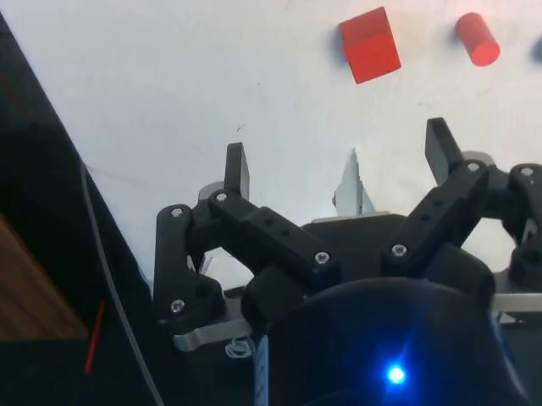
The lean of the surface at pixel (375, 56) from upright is 88 deg.
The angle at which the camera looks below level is 42 deg.
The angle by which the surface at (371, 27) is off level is 89 deg.
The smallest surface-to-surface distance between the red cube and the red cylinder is 6 cm.
